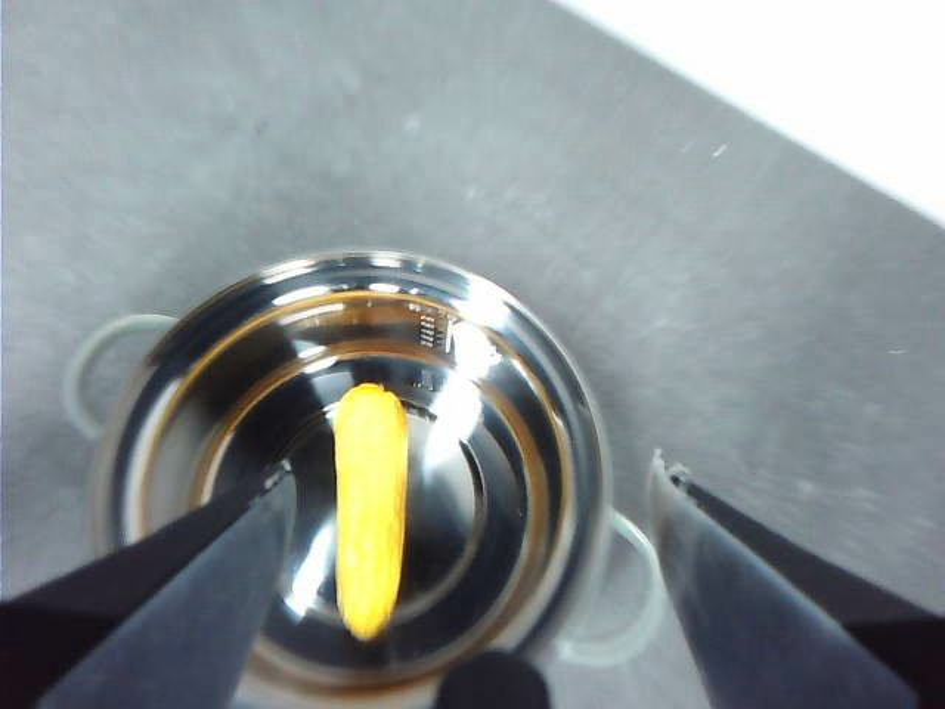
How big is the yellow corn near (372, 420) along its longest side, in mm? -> 130mm
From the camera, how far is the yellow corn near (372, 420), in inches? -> 14in
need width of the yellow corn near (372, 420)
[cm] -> 4cm
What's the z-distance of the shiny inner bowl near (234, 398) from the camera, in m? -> 0.34m
